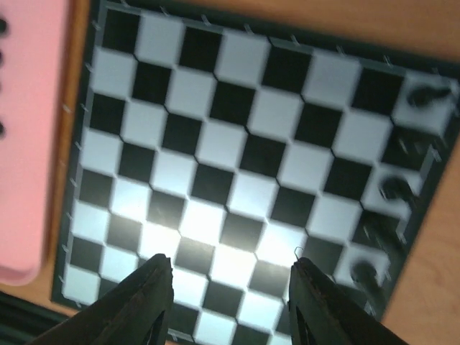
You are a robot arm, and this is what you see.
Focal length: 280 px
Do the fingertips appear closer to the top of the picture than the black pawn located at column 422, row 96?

No

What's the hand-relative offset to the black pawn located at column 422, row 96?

Right: 120mm / up: 38mm / forward: 112mm

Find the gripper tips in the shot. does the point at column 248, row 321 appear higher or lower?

Lower

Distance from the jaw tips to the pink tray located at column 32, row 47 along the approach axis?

182mm

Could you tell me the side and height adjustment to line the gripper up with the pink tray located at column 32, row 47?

Left: 171mm / up: 65mm

